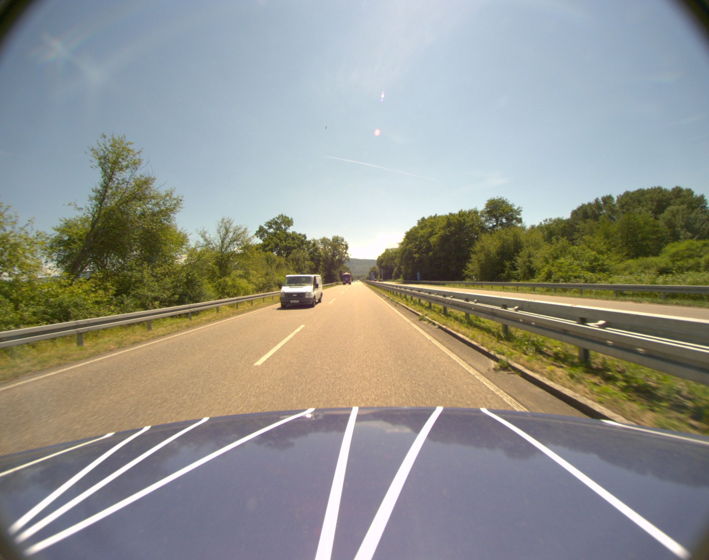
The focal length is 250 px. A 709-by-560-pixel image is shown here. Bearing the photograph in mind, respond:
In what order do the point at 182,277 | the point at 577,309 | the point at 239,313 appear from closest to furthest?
the point at 577,309, the point at 239,313, the point at 182,277

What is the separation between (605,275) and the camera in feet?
56.3

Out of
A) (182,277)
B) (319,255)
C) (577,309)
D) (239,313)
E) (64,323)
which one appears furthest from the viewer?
(319,255)

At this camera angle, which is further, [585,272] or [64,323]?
[585,272]

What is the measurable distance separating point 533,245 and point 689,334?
3175cm

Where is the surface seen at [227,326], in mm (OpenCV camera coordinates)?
(-4957, 1700, 9586)

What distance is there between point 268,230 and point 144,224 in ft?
179

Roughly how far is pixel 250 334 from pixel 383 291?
69.2 ft

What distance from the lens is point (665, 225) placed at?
7847 cm

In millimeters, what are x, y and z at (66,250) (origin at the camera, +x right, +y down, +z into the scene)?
(-17932, -2028, 15447)

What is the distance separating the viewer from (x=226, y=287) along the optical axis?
19.5m

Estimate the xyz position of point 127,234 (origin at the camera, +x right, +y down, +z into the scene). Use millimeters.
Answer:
(-12918, -2756, 14108)

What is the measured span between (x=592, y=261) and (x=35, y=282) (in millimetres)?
30966

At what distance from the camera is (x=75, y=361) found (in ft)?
18.3

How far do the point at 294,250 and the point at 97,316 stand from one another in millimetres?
41254

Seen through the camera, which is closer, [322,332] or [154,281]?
[322,332]

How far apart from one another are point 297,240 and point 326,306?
4185 centimetres

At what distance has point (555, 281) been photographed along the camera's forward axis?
64.6 ft

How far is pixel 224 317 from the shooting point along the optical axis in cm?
1178

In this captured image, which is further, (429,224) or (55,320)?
(429,224)

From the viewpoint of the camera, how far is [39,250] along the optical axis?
27.6 feet

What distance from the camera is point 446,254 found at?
161ft

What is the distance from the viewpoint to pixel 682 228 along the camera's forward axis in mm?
74863
